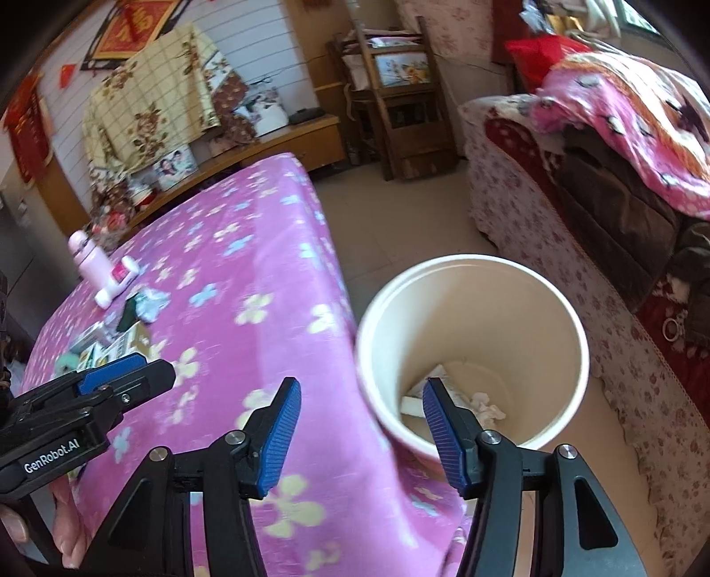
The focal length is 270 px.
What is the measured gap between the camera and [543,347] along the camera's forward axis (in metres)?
0.314

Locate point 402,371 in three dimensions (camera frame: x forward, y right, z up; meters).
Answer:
(0.448, 0.075, -0.093)

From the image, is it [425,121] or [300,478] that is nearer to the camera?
[300,478]

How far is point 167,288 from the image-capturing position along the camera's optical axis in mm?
330

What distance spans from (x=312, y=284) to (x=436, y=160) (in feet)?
4.241

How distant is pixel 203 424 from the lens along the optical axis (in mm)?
180

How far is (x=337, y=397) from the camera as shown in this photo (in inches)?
6.95

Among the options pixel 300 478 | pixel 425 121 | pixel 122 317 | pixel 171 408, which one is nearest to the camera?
pixel 300 478

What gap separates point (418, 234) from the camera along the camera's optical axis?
0.977 metres

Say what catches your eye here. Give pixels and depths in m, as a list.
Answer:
- bucket (475,351): 0.464 m

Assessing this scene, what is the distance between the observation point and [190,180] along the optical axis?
44.44 inches

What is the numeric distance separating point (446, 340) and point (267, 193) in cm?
41.8

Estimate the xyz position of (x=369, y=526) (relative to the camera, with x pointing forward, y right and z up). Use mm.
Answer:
(118, 6, -116)

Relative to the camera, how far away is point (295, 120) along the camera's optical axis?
4.088 ft

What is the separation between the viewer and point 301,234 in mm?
319

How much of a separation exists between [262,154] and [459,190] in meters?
0.992

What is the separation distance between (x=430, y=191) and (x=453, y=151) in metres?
0.305

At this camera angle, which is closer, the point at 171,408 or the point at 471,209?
the point at 171,408
